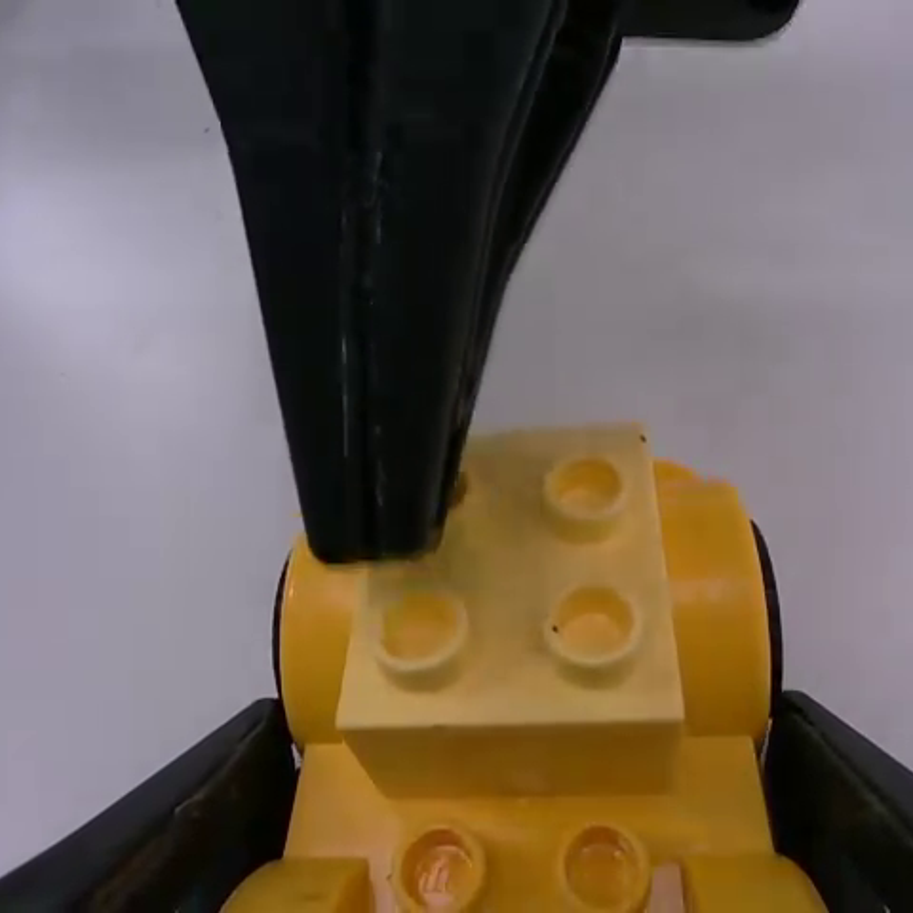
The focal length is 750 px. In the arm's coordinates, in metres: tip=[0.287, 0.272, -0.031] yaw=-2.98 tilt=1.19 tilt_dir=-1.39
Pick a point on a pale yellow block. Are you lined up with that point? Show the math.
Pale yellow block: at (514, 666)
Spot straight below the gripper: (532, 738)
Error right in the picture ~ 0.000 m
Error up in the picture ~ -0.003 m
Picture right, in the arm's axes = (cos(yaw), sin(yaw)) = (cos(-2.98), sin(-2.98)) = (-0.987, -0.161)
Picture up, in the arm's axes = (-sin(yaw), cos(yaw)) = (0.161, -0.987)
Move = error right * picture right + error up * picture up = 0.000 * (-0.987, -0.161) + (-0.003) * (0.161, -0.987) = (0.000, 0.003) m
Target = tip + move = (0.287, 0.272) + (0.000, 0.003) = (0.287, 0.275) m
Length of the move = sqrt(0.000**2 + 0.003**2) = 0.003 m
Lined up (within 0.02 m)? 0.003 < 0.02, so yes
